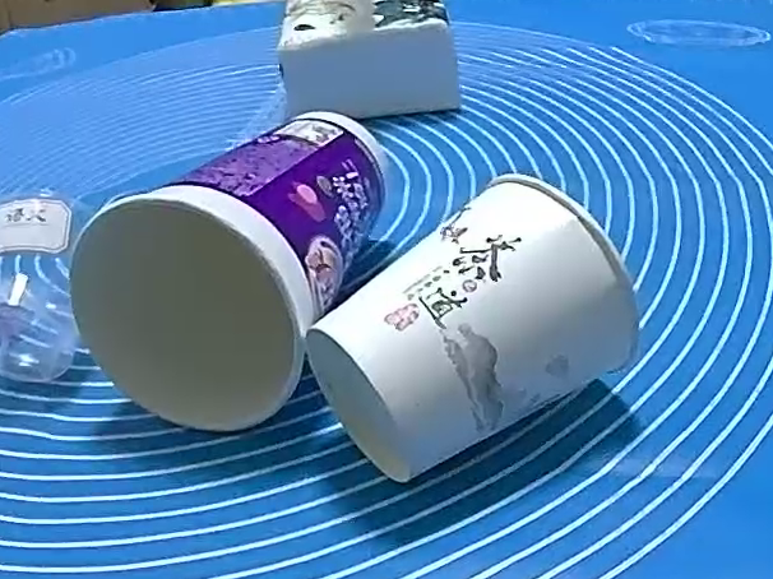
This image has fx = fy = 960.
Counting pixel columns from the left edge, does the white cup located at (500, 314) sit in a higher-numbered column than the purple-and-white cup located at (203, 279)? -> yes
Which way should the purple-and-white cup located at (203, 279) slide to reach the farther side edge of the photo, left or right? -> right
